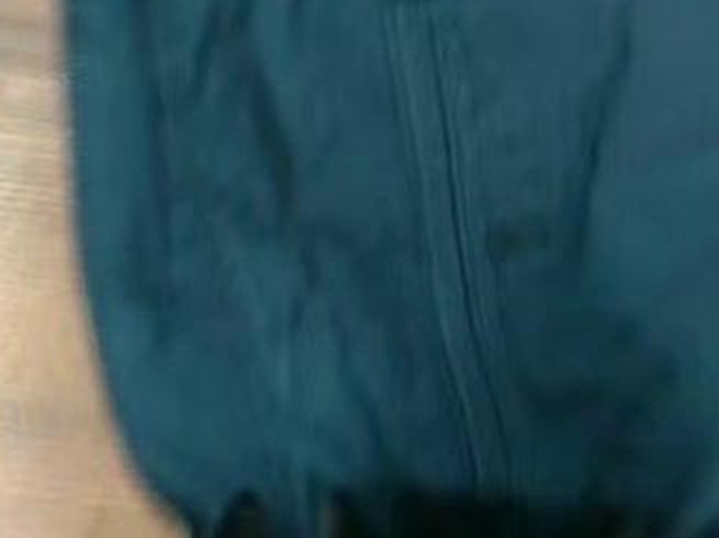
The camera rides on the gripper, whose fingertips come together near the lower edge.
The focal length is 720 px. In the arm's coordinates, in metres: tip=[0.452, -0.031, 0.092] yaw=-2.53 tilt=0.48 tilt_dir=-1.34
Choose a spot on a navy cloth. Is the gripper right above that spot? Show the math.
Navy cloth: at (541, 135)
Where the gripper would land: (227, 392)
Gap right in the picture ≈ 0.091 m
Gap up in the picture ≈ 0.073 m
Picture right, in the arm's axes = (cos(yaw), sin(yaw)) = (cos(-2.53), sin(-2.53)) = (-0.819, -0.574)
Picture up, in the arm's axes = (-sin(yaw), cos(yaw)) = (0.574, -0.819)
Move = gap right × picture right + gap up × picture up = 0.091 × (-0.819, -0.574) + 0.073 × (0.574, -0.819) = (-0.033, -0.112) m
Goal = tip + move = (0.452, -0.031) + (-0.033, -0.112) = (0.419, -0.143) m
Length of the move = √((-0.033)² + (-0.112)²) = 0.117 m
Lined up (within 0.02 m)? 0.117 ≥ 0.02, so no
